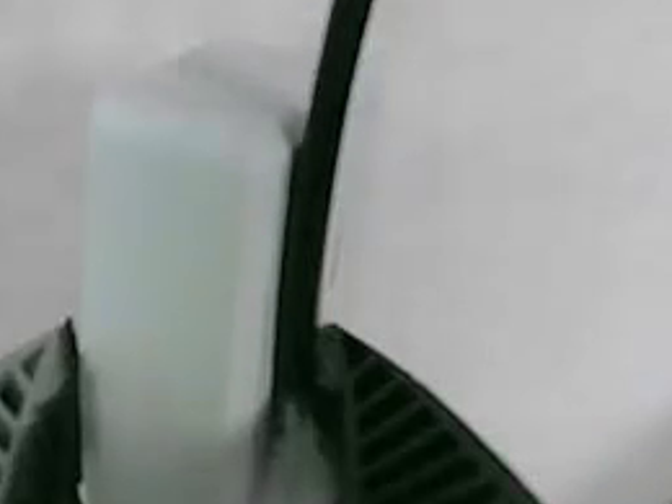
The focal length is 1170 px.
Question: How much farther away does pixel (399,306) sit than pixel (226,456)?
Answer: 80 mm

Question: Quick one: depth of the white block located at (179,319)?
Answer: 119 mm

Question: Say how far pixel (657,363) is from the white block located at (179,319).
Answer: 138 mm

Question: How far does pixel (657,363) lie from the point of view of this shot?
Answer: 234 mm

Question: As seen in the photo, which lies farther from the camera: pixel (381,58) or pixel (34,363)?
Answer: pixel (381,58)

